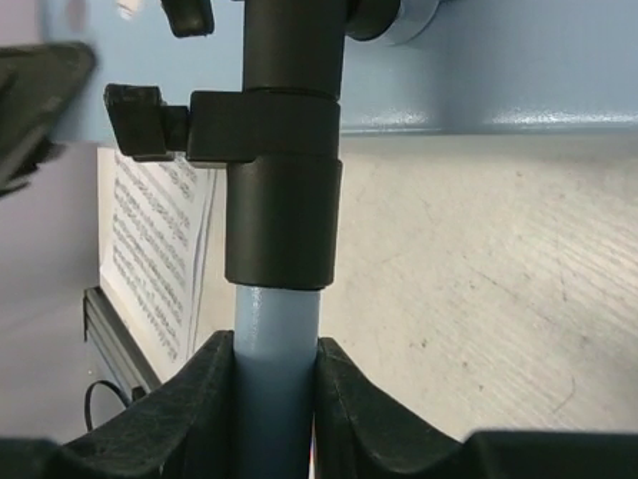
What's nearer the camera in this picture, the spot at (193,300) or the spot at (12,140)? the spot at (12,140)
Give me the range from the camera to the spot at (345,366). 11.4 cm
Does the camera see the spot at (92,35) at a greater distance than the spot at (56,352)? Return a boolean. false
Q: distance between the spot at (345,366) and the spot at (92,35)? 21.7 cm
